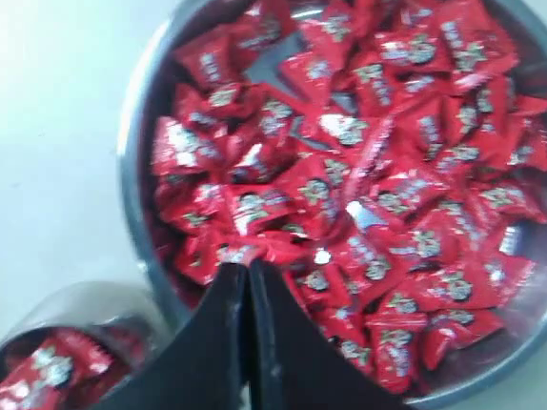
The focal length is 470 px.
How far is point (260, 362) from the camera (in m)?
0.081
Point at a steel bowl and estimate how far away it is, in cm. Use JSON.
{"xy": [475, 368], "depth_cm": 23.4}
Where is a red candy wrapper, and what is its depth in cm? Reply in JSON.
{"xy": [206, 55], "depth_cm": 23.5}
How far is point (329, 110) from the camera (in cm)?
25.1
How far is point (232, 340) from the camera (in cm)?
8.0
